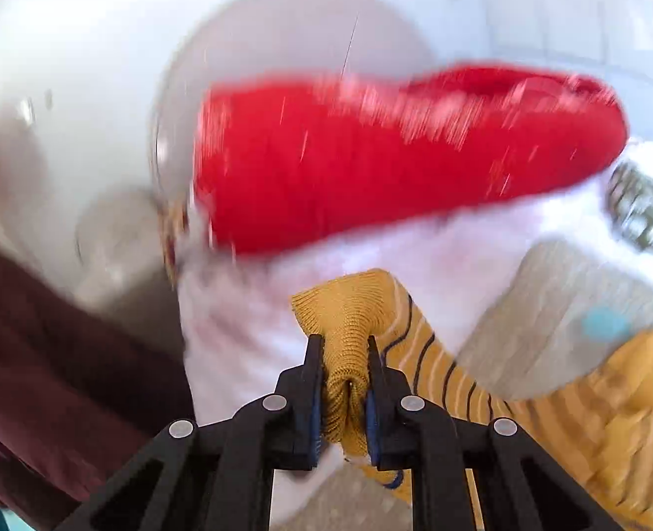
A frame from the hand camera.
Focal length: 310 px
Point (370,517) is how far from the camera? -> 21.3 cm.
how far is it point (370,517) to point (216,176) -> 50.8 cm.
Which has the larger depth value, point (216,176) or point (402,80)? -> Point (402,80).
How much is the distance from point (229,95) to point (402,80)? -> 110.5 cm.
Estimate the camera's range to point (375,119). -> 46.1 cm.
